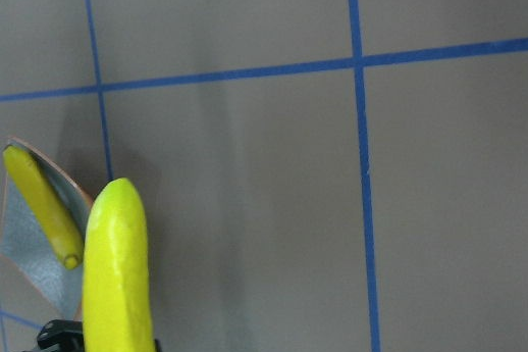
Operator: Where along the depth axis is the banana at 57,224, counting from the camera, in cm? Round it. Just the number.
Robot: 64
